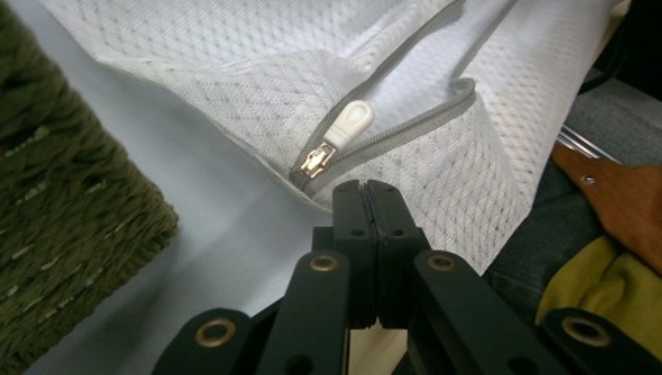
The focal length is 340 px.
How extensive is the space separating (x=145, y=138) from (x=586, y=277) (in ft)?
0.957

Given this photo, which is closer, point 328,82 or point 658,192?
point 328,82

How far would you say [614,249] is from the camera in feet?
0.821

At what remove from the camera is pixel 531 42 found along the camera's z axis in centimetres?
21.5

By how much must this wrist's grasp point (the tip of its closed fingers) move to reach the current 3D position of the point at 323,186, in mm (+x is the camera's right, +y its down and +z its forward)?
(-13, -7, 16)

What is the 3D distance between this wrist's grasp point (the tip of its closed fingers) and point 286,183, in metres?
0.030

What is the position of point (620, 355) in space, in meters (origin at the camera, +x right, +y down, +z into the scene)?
(0.043, 0.025, 0.049)

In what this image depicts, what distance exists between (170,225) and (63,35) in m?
0.123

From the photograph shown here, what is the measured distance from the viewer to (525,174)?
174 millimetres

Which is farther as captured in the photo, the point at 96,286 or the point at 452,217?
the point at 452,217

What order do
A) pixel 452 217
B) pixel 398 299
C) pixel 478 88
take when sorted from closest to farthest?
1. pixel 398 299
2. pixel 452 217
3. pixel 478 88

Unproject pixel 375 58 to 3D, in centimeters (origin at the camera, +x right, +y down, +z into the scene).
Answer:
(2.5, -7.0, 18.4)

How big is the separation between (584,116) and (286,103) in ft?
4.493

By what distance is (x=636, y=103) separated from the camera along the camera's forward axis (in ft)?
4.058

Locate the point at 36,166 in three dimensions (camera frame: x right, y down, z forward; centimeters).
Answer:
(-5.4, -0.4, 6.2)

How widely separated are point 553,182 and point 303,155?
0.819 ft

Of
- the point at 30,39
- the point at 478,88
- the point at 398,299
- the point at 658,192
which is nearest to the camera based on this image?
the point at 30,39

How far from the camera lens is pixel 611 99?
1.224 metres

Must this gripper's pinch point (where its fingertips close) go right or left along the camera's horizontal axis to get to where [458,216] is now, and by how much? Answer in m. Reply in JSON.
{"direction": "right", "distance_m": 0.046}

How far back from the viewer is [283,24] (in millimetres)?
183

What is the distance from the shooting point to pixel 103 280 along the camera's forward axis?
0.104 metres

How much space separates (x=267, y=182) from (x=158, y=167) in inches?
1.84

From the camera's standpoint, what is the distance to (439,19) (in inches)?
8.42

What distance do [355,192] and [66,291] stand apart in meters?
0.087

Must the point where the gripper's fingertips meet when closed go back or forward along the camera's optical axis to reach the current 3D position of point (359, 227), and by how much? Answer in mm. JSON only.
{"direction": "back", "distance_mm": 28}

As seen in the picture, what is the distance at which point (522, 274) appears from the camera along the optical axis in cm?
24.5
